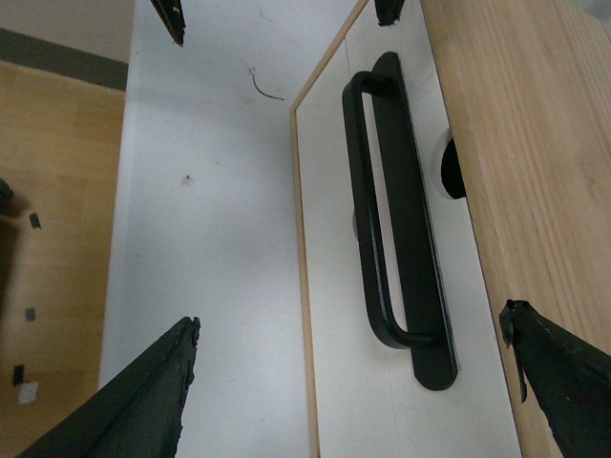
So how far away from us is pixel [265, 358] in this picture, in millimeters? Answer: I'd estimate 314 millimeters.
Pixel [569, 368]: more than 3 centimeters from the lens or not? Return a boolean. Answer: true
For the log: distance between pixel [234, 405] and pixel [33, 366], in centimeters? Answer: ~80.7 centimeters
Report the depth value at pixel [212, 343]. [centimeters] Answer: Somewhere near 30.0 centimeters.
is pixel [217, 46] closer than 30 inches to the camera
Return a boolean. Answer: true
